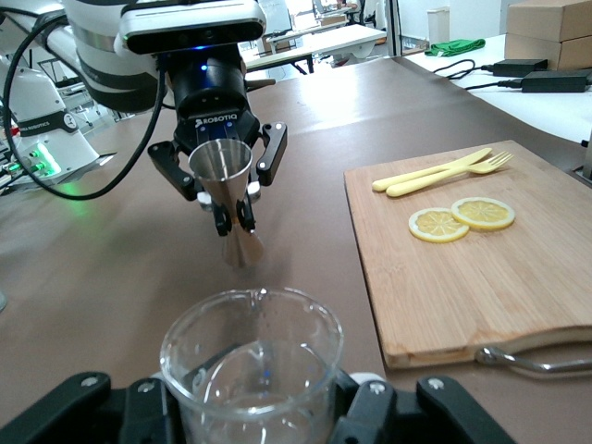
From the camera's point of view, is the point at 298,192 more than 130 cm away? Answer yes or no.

no

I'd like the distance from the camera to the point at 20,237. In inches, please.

24.6 in from the camera.

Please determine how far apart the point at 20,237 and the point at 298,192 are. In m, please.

My estimate is 0.502 m.

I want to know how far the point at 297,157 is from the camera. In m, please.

0.662 m or so.

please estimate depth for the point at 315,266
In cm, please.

It's roughly 37.5 cm from the lens.

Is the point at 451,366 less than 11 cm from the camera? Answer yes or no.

no

